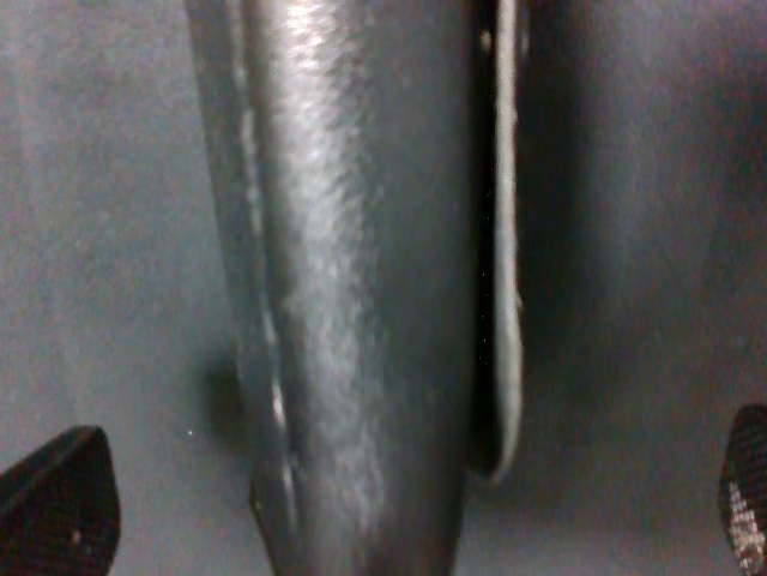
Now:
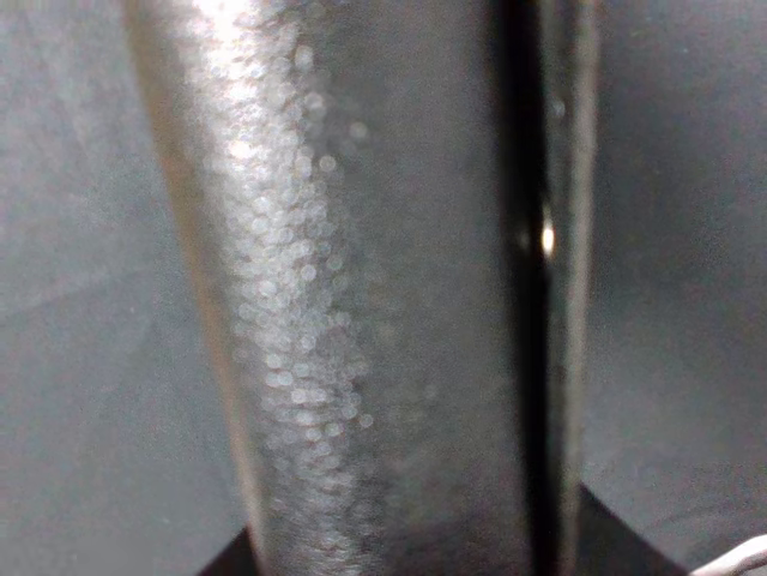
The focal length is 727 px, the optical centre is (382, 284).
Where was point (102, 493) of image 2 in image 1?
out of view
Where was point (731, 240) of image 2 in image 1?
out of view
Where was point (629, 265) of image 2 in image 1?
out of view
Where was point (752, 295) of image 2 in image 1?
out of view
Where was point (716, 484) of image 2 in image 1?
out of view
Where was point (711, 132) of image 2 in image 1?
out of view
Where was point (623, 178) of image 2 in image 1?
out of view
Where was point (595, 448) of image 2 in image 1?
out of view
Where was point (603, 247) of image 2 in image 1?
out of view
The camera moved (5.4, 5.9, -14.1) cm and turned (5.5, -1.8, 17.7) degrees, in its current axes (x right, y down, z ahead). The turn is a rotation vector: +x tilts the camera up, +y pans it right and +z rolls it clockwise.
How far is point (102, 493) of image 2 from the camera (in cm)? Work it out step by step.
In image 1: out of view, so can't triangulate
Depth ≈ 32.2 cm
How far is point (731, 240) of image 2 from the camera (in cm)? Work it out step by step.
In image 1: out of view, so can't triangulate
Depth ≈ 31.3 cm
